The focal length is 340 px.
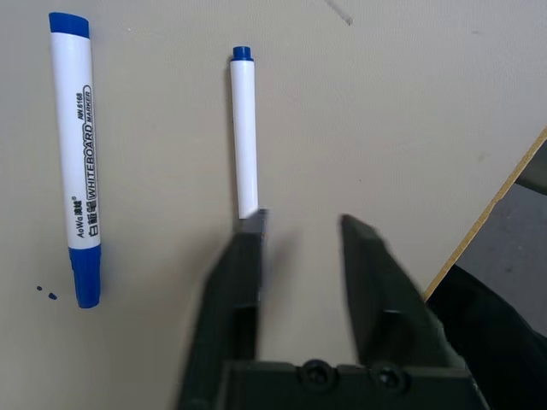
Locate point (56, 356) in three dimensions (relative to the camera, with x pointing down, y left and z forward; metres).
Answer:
(0.083, 0.120, 0.185)

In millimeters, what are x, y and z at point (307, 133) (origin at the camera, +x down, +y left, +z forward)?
(-34, -16, 154)

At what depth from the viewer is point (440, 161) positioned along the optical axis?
157 mm

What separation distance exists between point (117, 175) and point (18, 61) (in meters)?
0.063

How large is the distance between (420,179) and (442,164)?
0.012 meters

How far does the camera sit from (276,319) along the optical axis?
0.585ft

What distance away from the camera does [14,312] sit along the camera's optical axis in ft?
0.585

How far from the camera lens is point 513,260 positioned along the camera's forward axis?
105.6 cm

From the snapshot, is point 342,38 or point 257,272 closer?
point 257,272

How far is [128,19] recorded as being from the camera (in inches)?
5.61

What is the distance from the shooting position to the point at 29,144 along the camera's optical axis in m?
0.156

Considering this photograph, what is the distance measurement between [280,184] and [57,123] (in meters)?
0.102

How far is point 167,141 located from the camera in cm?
15.6

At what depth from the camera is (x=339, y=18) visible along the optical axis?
0.142 m

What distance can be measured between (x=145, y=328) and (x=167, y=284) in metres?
0.030

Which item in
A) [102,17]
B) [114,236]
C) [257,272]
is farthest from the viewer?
[114,236]

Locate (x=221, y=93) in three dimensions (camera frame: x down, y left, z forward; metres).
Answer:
(-0.051, 0.023, 0.150)

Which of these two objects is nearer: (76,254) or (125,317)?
(76,254)

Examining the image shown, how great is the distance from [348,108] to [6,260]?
0.186m

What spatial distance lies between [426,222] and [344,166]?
5.0cm

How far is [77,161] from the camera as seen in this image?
0.146m

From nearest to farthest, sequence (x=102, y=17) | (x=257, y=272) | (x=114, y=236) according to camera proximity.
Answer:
(x=257, y=272), (x=102, y=17), (x=114, y=236)

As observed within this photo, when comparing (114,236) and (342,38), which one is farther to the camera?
(114,236)
